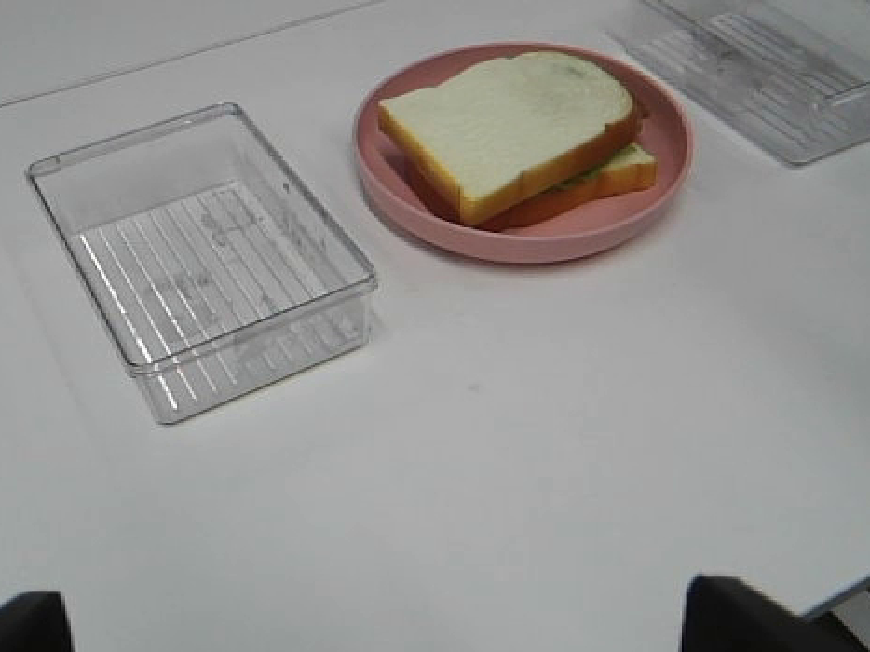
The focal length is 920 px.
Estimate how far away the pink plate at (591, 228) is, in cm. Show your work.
Physical size ≈ 20.4 cm
Edge pixels: (356, 152), (690, 152)
Size in pixels = 690 - 356 = 334 px
Distance = focal length × physical size / size in pixels = 920 × 20.4 / 334 = 56.2 cm
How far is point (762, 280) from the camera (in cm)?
52.5
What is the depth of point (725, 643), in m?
0.106
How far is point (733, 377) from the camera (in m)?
0.477
